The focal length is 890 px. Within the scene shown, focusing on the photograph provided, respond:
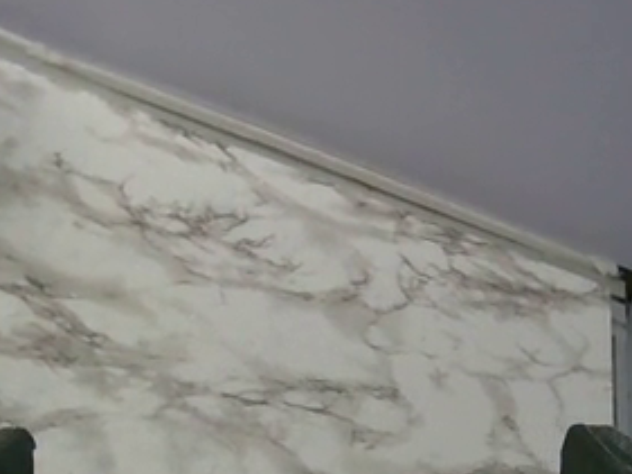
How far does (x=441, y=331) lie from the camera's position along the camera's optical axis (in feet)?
2.20

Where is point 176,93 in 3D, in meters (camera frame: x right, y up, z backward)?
(-0.115, 0.118, -0.756)

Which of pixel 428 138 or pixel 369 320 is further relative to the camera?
pixel 428 138

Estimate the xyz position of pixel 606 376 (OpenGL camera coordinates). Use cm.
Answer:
(23.1, -11.1, -69.0)

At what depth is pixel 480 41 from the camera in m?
0.68

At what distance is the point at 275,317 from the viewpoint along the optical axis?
63.0 cm

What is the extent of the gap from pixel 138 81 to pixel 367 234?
9.01 inches

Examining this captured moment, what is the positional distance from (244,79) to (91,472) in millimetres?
361

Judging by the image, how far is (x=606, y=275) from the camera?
2.542 ft

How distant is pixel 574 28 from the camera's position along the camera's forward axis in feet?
2.17

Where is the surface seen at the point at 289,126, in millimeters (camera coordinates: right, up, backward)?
(-22, 91, -765)

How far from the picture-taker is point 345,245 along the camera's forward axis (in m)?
0.70

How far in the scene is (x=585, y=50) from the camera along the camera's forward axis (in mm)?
670

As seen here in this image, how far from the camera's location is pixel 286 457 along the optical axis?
0.56m

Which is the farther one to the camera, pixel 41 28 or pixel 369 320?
pixel 41 28

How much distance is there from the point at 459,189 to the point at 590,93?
138 mm

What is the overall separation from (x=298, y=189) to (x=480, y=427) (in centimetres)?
24.3

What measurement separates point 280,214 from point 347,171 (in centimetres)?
8.7

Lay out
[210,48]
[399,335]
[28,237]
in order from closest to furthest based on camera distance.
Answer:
[28,237]
[399,335]
[210,48]

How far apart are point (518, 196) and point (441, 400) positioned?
0.23 meters

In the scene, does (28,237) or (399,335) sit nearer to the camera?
(28,237)

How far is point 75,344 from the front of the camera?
56.7cm

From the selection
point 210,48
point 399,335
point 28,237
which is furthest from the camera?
point 210,48
